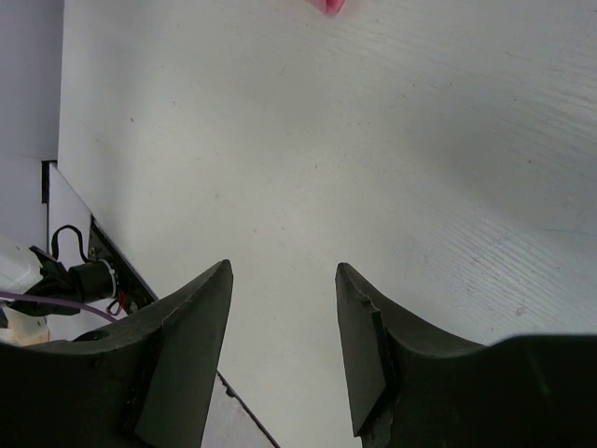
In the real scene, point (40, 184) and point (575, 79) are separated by 87.8 cm, point to point.
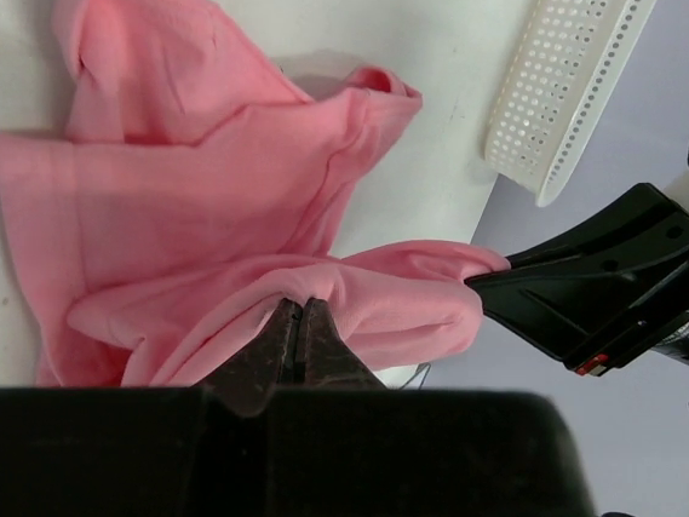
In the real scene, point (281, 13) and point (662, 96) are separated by 63.7 cm, point to point.
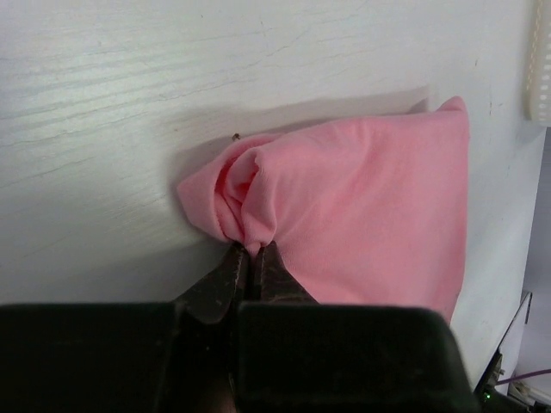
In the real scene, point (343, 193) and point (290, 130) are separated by 3.9 cm, point to point.
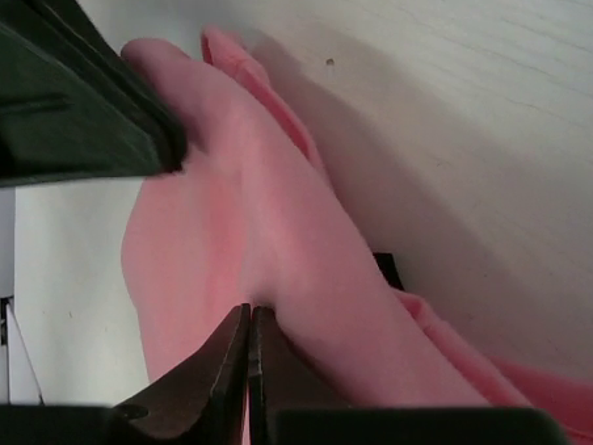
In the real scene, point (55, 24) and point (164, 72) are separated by 3.4 cm, point to point.
